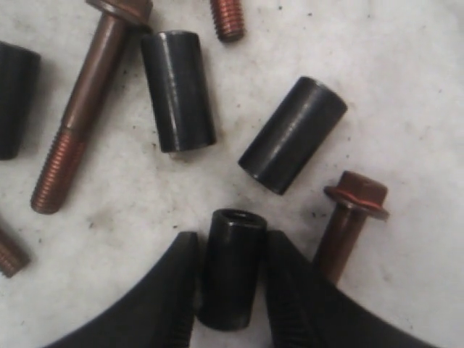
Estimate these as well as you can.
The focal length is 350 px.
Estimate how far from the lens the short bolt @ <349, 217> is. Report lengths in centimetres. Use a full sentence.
In camera coordinates, the short bolt @ <349, 217> has a depth of 11.1 cm.
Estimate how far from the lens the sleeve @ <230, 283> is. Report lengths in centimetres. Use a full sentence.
In camera coordinates, the sleeve @ <230, 283> has a depth of 10.7 cm.
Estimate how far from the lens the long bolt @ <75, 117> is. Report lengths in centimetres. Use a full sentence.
In camera coordinates, the long bolt @ <75, 117> has a depth of 10.6 cm.
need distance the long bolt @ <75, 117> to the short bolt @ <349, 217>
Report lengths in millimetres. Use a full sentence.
The vector from the long bolt @ <75, 117> to the short bolt @ <349, 217> has a length of 89 mm.
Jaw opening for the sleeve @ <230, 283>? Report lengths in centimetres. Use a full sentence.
To grasp the sleeve @ <230, 283>, the gripper must open about 1.7 cm.
